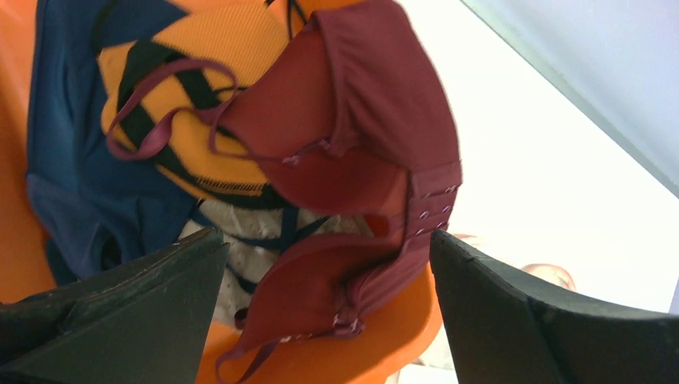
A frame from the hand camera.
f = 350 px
The spot at pixel 667,278 closer than the spot at pixel 291,22?
[A] Yes
[B] No
B
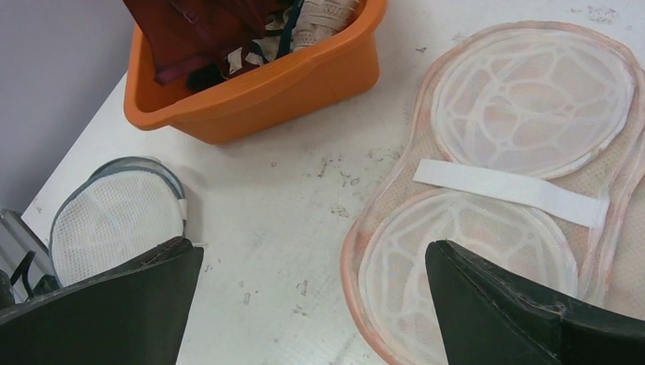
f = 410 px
The spot at pixel 388,269 closer than the spot at pixel 140,105?
[A] No
[B] Yes
B
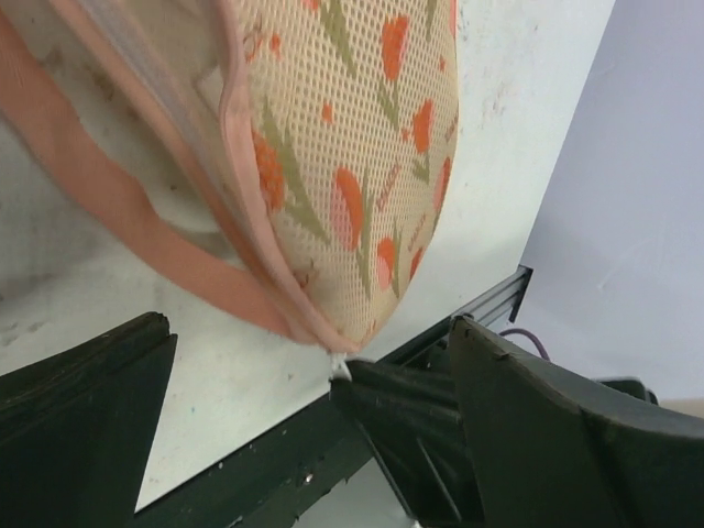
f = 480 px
The spot at pixel 81,133 closer than the spot at pixel 227,387?
[A] Yes
[B] No
A
